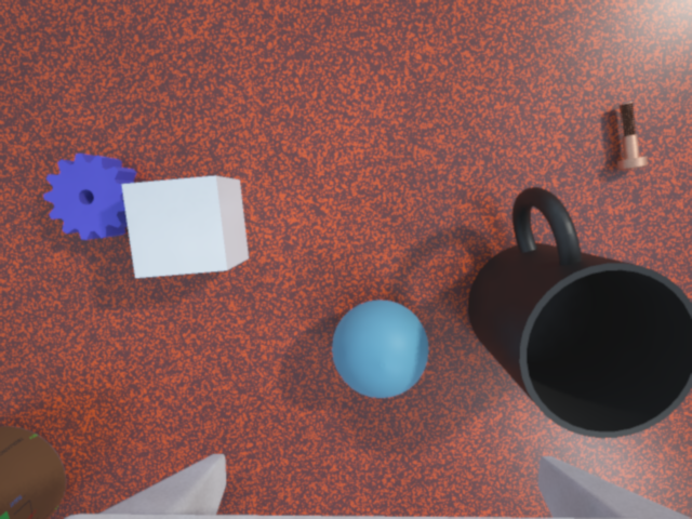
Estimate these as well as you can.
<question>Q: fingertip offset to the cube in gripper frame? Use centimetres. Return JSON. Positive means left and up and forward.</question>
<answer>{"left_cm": 9.8, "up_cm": 7.5, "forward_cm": 10.0}</answer>
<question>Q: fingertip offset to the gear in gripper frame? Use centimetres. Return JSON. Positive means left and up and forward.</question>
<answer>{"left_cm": 17.1, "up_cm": 8.9, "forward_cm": 13.0}</answer>
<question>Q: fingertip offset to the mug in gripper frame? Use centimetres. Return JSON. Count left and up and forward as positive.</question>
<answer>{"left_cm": -13.8, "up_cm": 0.4, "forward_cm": 14.0}</answer>
